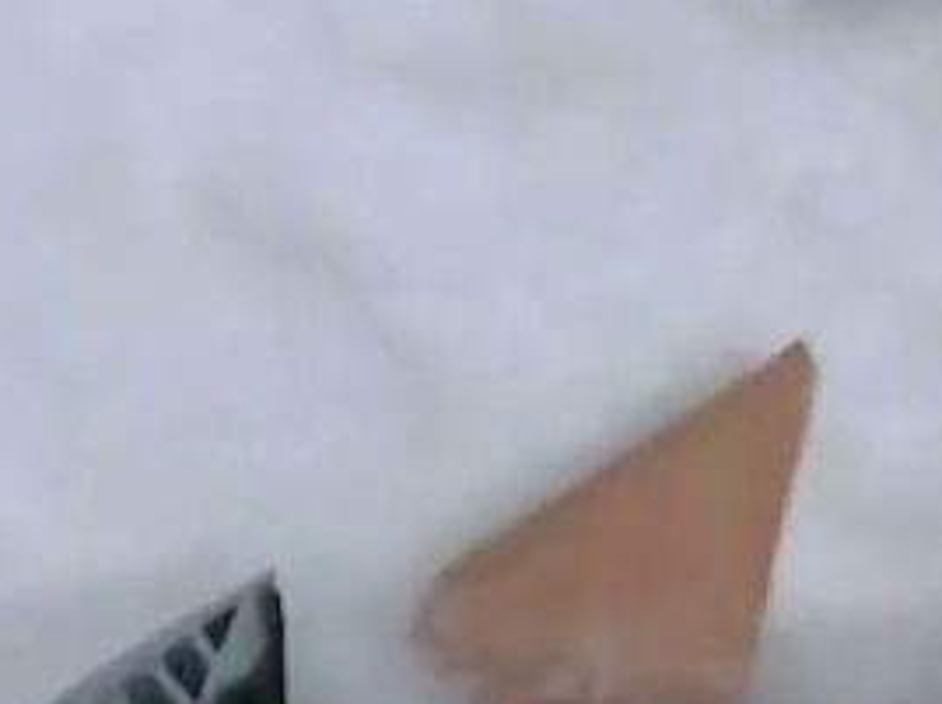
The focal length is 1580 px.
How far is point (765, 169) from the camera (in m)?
0.113
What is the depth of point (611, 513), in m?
0.121
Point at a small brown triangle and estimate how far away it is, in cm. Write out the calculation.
Position in the image: (632, 618)
Edge pixels: (442, 572), (756, 642)
Apparent size = √((756 − 442)² + (642 − 572)²) = 322 px
Real size ≈ 2.5 cm
Depth = focal length × real size / apparent size = 1580 × 2.5 / 322 = 12.3 cm
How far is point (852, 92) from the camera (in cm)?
11.1
